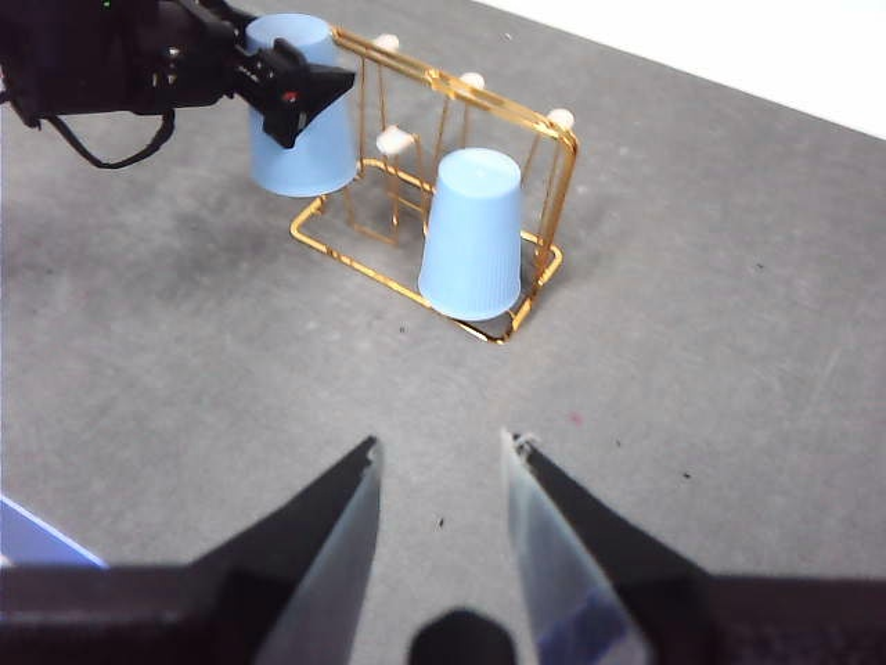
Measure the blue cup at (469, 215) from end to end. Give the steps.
Physical size ≈ 12.6 cm
Edge pixels: (468, 320), (471, 148)
Apparent size = √((471 - 468)² + (320 - 148)²) = 172 px
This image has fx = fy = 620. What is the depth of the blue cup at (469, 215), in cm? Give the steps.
Depth = focal length × physical size / apparent size = 620 × 12.6 / 172 = 45.4 cm
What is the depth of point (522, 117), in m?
0.414
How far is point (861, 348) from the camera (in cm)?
54.3
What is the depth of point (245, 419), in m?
0.462
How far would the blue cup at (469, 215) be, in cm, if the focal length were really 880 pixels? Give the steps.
Depth = focal length × physical size / apparent size = 880 × 12.6 / 172 = 64.5 cm
